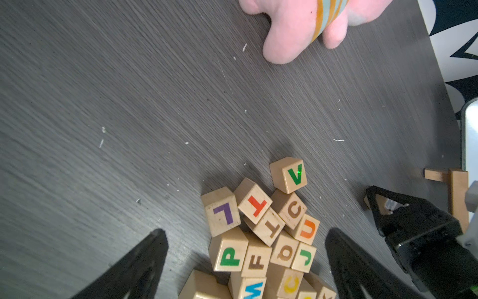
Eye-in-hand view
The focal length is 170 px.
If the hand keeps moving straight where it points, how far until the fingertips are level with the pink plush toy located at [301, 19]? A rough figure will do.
About 12 centimeters.
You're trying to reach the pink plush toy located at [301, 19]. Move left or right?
Right, as far as I can tell.
